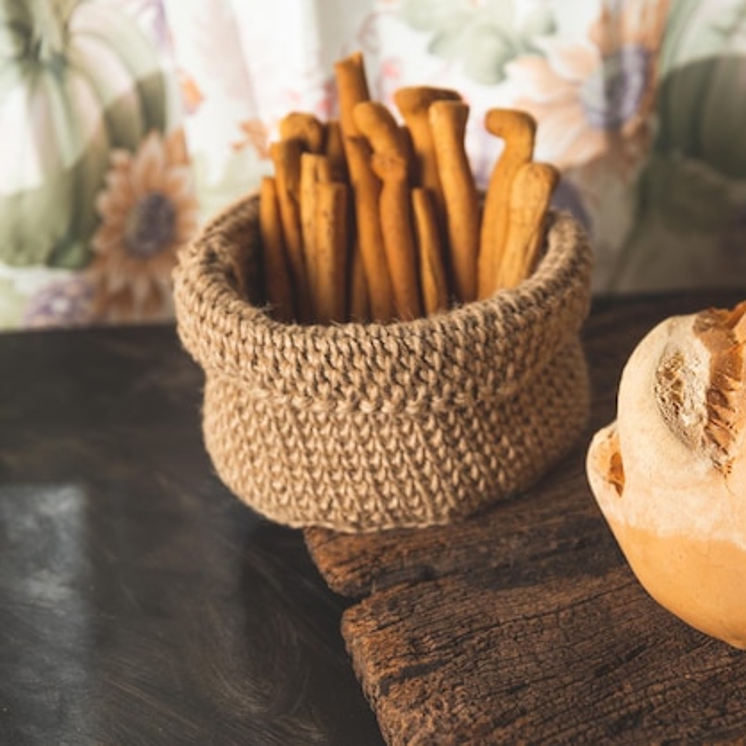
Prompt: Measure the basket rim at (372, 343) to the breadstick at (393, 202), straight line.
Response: Approx. 8.7 cm.

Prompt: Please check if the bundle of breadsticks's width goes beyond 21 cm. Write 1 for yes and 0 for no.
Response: 0

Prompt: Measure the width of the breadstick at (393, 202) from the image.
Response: Approx. 1.2 cm.

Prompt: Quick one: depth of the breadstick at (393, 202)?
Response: Approx. 83.5 cm.

